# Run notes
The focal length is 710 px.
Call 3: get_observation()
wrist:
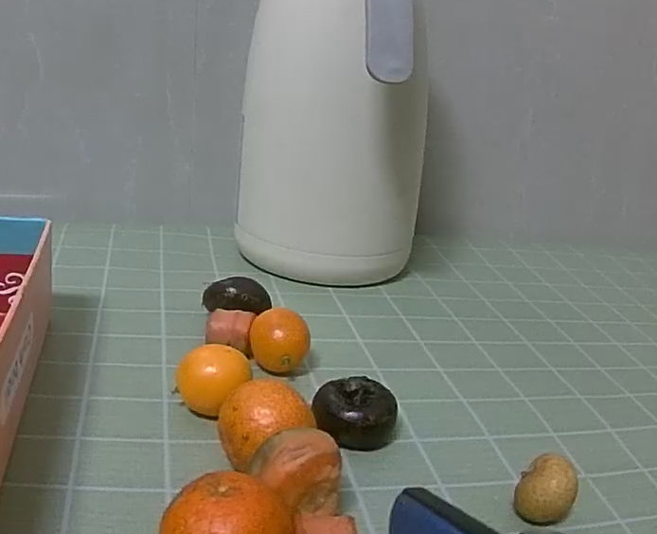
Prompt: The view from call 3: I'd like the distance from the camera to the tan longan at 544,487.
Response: 255 mm

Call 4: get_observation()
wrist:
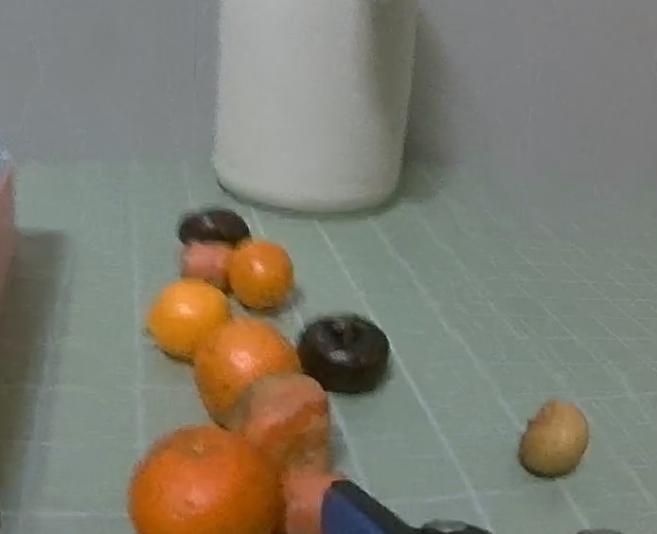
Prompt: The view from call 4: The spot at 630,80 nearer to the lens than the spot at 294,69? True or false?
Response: false

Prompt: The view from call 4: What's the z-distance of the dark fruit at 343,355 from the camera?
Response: 269 mm

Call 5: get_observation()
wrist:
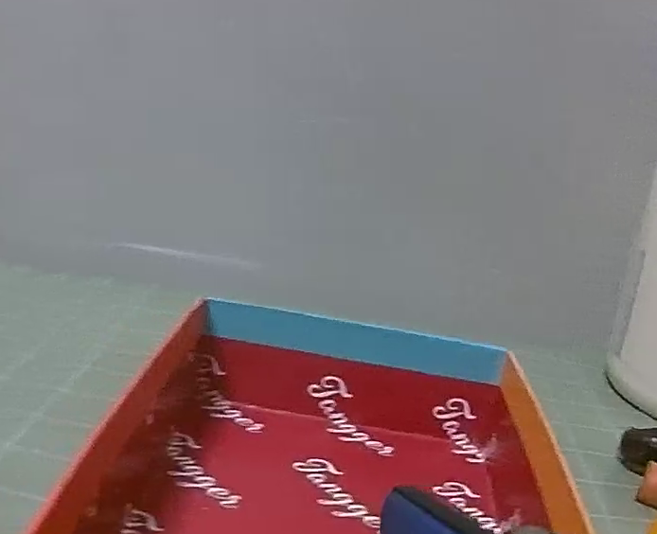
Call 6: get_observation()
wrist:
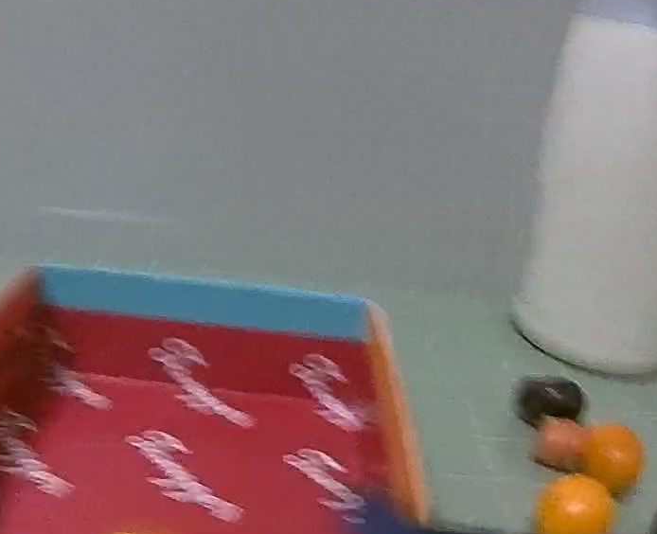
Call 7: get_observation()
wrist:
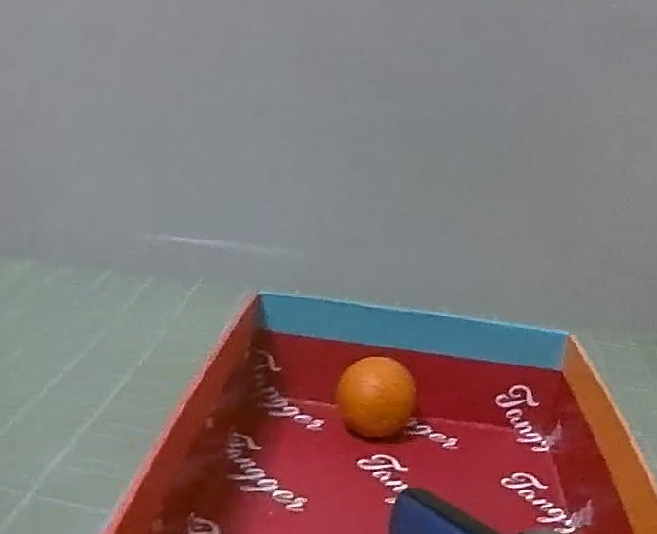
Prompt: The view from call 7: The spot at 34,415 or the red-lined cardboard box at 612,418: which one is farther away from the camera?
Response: the spot at 34,415

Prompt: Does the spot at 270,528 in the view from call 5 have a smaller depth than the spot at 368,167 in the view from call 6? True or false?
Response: true

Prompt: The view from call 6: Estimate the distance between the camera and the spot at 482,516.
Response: 284 mm

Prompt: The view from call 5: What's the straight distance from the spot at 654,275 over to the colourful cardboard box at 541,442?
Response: 226 mm

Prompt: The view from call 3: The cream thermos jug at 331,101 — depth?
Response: 431 mm

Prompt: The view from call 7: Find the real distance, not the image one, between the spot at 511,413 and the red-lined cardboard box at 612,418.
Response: 93 mm

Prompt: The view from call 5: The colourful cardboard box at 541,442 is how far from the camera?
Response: 278 mm

